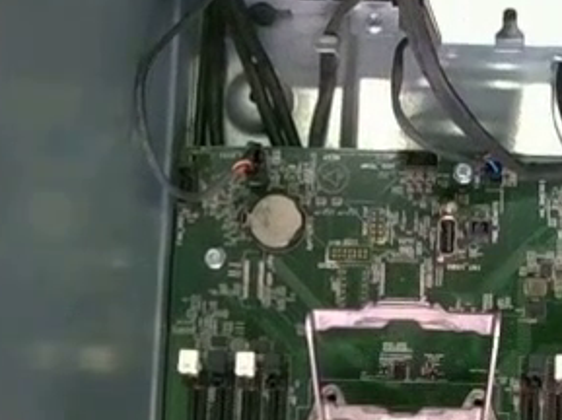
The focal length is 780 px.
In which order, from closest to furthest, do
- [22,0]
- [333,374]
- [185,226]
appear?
1. [22,0]
2. [333,374]
3. [185,226]

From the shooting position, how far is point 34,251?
201 millimetres

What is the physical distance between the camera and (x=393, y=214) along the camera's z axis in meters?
0.296

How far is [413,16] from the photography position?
0.768ft

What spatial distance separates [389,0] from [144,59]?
0.339 ft

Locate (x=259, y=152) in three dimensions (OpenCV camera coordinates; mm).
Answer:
(-7, -21, 298)

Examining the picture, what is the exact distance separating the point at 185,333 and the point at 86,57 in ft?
0.371

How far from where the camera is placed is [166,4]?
0.308 metres

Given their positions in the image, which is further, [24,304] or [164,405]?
[164,405]

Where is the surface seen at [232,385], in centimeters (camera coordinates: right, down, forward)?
(-1.8, 6.5, 28.7)

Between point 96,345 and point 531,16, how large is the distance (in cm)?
16.2

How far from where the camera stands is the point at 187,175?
0.993 feet

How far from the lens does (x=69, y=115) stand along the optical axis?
221mm

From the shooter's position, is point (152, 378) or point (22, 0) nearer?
point (22, 0)

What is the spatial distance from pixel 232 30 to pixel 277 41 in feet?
0.064

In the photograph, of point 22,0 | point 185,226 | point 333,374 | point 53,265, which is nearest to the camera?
point 22,0

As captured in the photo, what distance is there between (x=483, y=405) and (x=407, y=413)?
3.2cm

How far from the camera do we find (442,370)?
0.923ft

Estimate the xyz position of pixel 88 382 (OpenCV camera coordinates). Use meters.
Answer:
(-0.057, 0.052, 0.237)

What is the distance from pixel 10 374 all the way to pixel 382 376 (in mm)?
139

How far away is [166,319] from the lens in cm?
30.2

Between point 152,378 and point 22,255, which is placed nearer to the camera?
point 22,255

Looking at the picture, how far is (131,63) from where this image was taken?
10.72 inches
